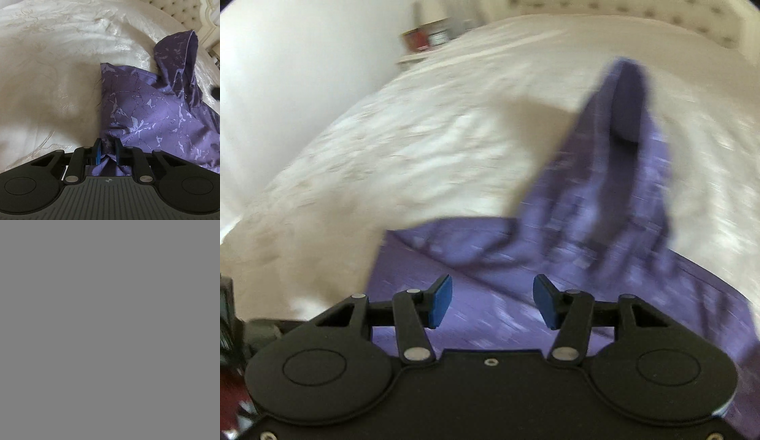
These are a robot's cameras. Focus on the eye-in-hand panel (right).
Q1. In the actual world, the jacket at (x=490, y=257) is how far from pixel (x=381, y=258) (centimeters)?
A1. 15 centimeters.

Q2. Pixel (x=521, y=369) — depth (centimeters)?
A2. 5 centimeters.

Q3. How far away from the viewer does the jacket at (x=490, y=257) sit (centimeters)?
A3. 28 centimeters.

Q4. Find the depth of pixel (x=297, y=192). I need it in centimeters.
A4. 42 centimeters.

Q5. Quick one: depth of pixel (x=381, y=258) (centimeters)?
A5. 30 centimeters.

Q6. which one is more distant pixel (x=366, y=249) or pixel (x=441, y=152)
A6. Pixel (x=441, y=152).

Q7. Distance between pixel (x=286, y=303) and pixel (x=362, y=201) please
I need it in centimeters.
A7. 22 centimeters.

